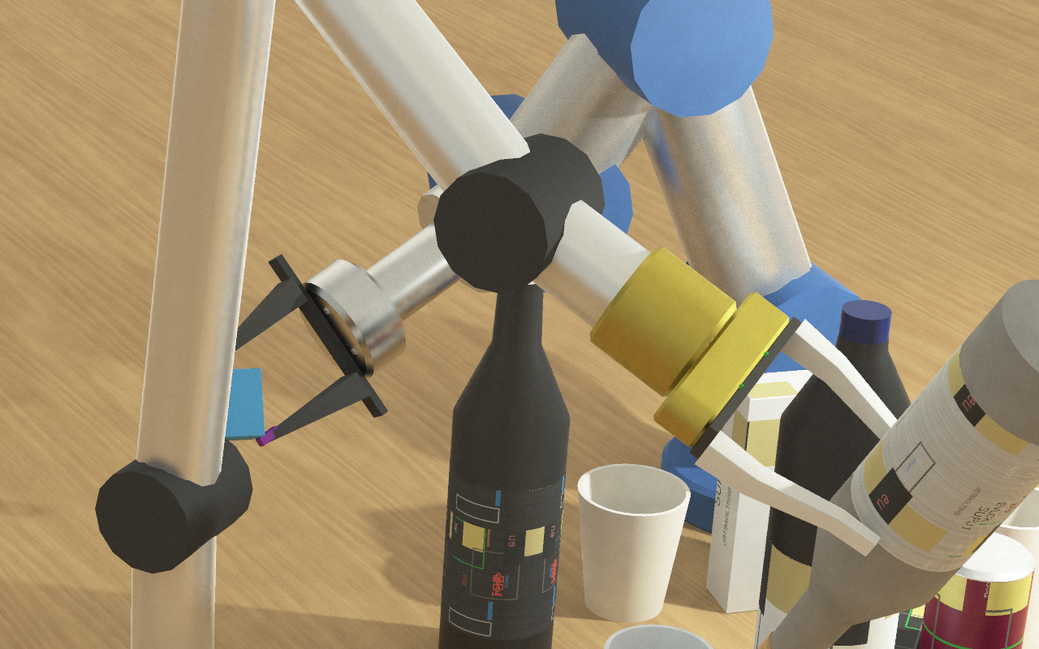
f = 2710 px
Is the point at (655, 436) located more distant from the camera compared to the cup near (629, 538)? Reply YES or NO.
YES.

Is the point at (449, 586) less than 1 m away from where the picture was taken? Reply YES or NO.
NO.

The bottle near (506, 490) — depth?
It's 1.73 m away.

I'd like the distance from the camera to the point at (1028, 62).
Estimated at 3.13 m.

